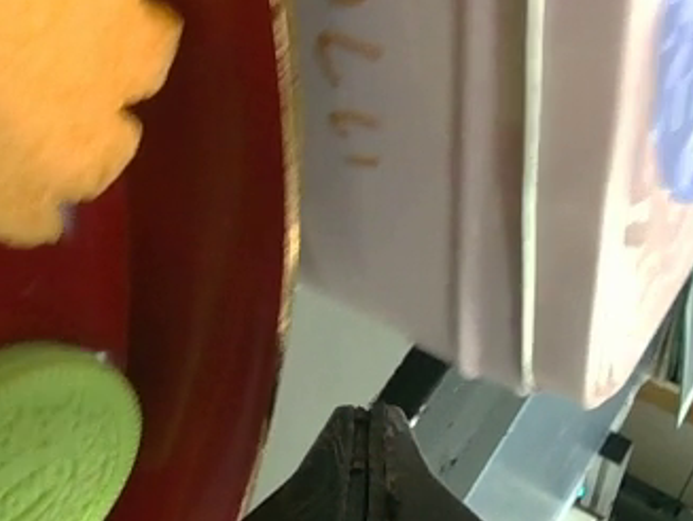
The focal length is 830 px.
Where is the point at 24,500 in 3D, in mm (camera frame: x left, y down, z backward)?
(49, 36, -123)

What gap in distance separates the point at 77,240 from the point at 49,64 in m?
0.038

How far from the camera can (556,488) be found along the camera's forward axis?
649 mm

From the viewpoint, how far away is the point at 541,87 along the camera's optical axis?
0.334ft

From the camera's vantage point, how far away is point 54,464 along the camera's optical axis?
125mm

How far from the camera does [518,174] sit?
113mm

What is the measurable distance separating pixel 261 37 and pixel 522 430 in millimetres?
378

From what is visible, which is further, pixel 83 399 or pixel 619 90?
pixel 83 399

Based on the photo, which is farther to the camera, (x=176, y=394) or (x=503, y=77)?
(x=176, y=394)

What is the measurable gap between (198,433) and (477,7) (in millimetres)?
89

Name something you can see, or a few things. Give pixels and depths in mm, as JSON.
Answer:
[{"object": "pink tin", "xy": [520, 85], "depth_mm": 102}]

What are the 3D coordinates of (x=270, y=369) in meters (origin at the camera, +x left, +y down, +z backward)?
(0.013, 0.018, -0.137)

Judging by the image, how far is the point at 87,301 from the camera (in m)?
0.130

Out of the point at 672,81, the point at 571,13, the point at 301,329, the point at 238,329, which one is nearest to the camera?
the point at 571,13

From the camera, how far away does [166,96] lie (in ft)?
0.372

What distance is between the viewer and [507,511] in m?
0.509

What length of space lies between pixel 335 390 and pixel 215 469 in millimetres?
81

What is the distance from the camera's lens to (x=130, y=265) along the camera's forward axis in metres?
0.134
